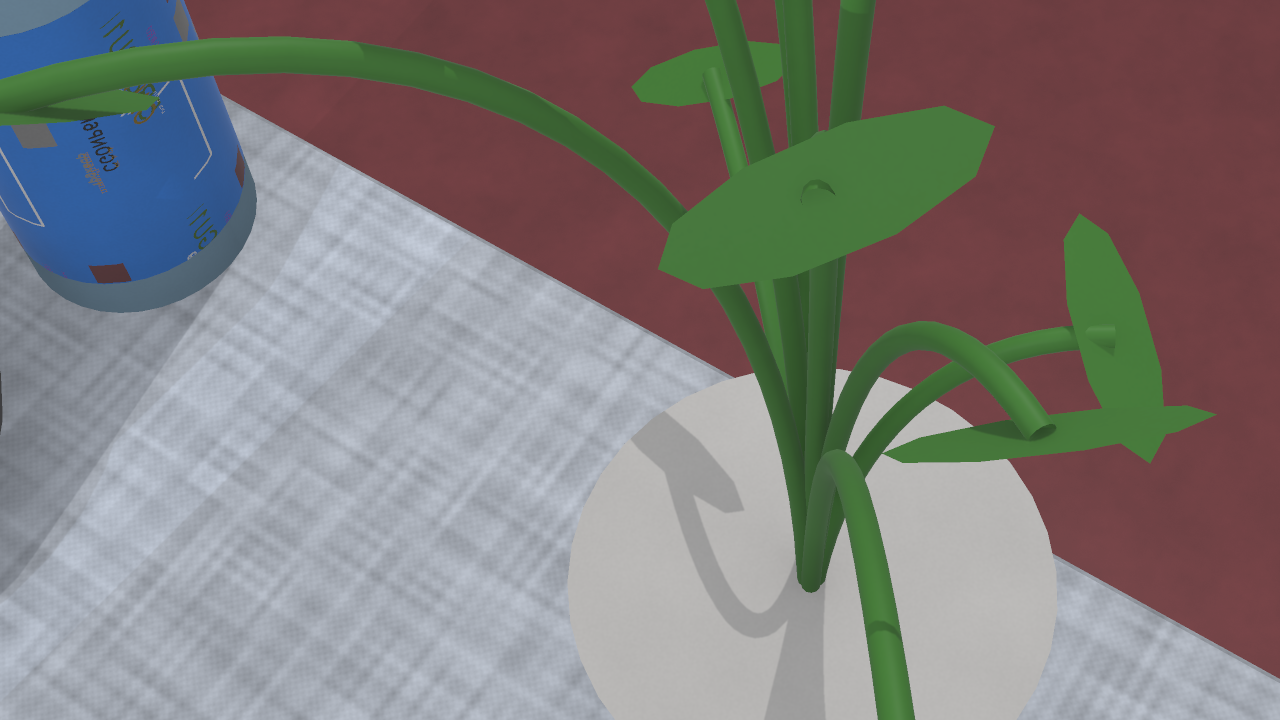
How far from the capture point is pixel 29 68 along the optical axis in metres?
0.444

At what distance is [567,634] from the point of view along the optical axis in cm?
47.7

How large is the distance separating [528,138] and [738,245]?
151.7 centimetres

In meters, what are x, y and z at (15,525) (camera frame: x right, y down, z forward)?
(-0.166, 0.044, 0.502)

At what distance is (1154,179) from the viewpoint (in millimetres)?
1649

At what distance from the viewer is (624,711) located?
1.219ft

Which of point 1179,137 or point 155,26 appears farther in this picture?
point 1179,137

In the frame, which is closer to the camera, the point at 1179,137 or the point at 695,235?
the point at 695,235

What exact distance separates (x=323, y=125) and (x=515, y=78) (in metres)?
0.182

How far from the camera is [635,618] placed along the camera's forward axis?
0.382m

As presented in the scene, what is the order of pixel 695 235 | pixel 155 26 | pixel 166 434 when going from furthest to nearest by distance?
pixel 166 434 → pixel 155 26 → pixel 695 235

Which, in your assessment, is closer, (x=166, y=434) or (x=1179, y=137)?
(x=166, y=434)

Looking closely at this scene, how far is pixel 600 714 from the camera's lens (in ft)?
1.527

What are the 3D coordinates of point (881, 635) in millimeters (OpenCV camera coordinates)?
(27, 31, 209)

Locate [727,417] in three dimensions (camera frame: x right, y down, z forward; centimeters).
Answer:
(1.9, 1.2, 40.4)

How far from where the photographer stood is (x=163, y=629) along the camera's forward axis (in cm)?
48.4

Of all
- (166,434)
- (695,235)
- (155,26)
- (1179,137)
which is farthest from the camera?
(1179,137)

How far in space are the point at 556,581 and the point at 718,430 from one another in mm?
100

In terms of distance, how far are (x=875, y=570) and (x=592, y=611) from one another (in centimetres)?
16.9

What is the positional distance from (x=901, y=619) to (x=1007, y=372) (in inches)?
6.02

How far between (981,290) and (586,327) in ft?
3.675

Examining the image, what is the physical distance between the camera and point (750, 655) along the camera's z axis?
0.376 metres

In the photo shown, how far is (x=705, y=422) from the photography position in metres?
0.404
